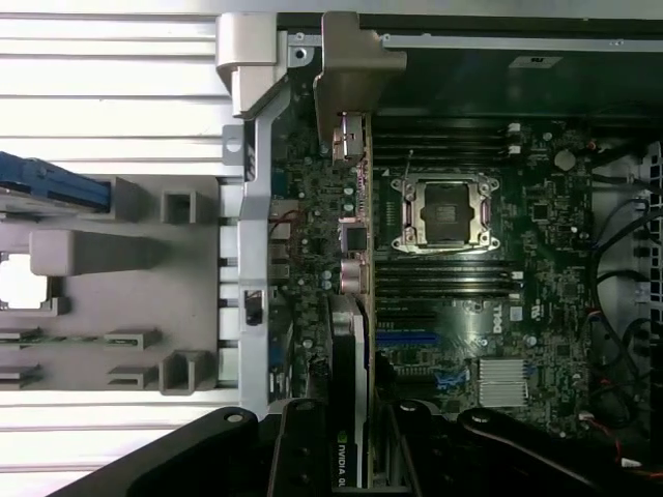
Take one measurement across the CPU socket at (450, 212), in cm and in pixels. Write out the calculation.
Actual size ~ 8.2 cm
Edges: (402, 214), (489, 212)
Size in the image = sqrt((489 - 402)**2 + (214 - 212)**2) = 87 px
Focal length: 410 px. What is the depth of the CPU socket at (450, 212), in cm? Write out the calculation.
Depth = focal length * actual size / size in the image = 410 * 8.2 / 87 = 38.6 cm
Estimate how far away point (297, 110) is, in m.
0.359
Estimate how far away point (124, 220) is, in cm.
37.1
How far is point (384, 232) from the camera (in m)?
0.382
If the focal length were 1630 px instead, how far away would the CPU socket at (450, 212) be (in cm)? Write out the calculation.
Depth = focal length * actual size / size in the image = 1630 * 8.2 / 87 = 153.6 cm
